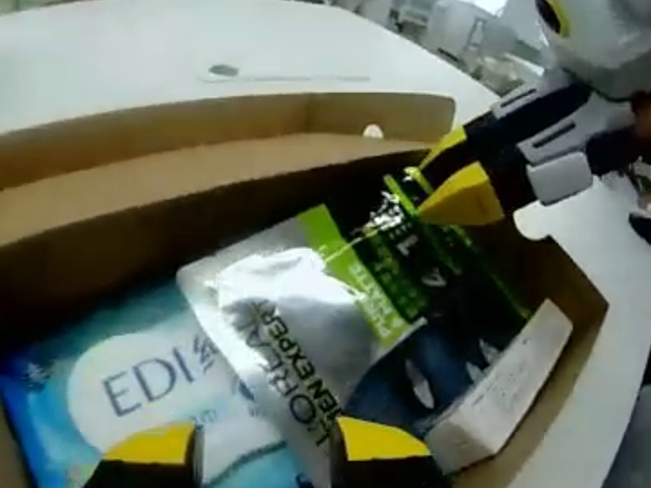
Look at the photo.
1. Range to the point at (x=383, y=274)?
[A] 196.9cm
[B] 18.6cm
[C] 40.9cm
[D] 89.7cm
[B] 18.6cm
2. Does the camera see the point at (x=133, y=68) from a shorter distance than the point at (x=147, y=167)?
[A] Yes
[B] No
[B] No
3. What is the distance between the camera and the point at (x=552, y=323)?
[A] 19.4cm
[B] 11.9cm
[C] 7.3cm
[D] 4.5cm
[A] 19.4cm
